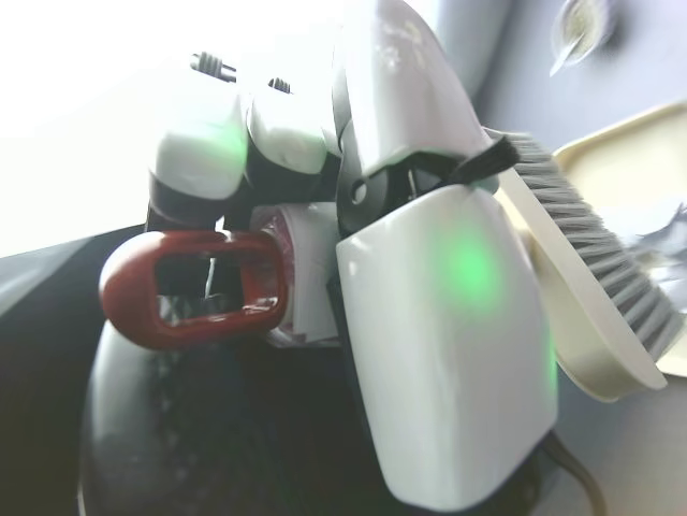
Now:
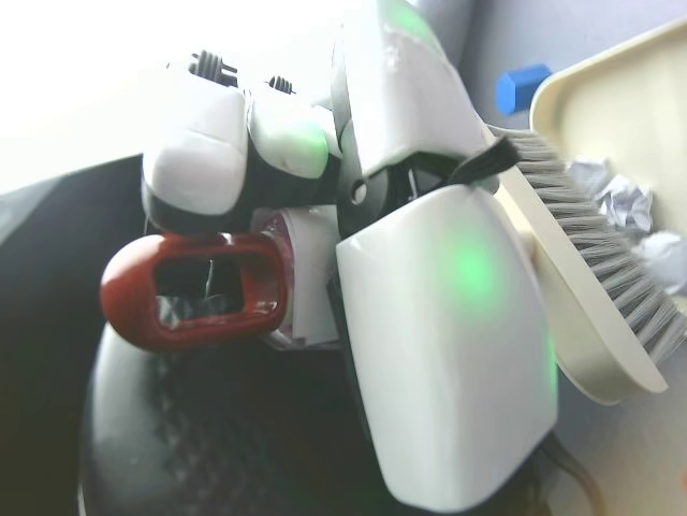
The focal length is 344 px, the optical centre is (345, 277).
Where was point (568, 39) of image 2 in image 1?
[551, 135]
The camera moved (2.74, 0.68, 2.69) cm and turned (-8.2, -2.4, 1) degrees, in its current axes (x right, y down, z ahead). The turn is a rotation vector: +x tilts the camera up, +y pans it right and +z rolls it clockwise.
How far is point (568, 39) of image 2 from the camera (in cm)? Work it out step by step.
In image 1: (551, 135)
Lens distortion: too large to triangulate
Depth by eye ≈ 23.7 cm
